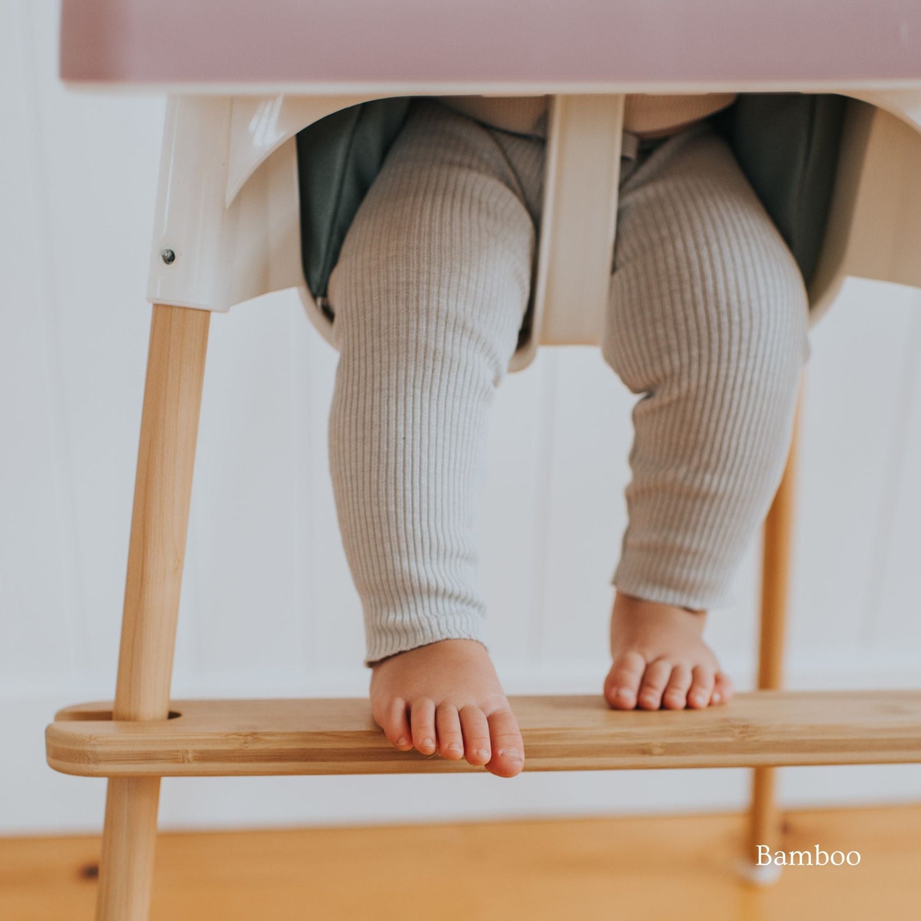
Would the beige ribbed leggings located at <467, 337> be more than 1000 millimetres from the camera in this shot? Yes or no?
No.

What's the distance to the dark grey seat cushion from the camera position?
711 millimetres.

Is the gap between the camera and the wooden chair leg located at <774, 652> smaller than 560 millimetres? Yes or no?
No.

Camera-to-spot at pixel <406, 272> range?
649 millimetres.

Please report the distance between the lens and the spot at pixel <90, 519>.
931 millimetres.

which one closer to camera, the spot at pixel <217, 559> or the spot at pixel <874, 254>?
The spot at pixel <874, 254>.

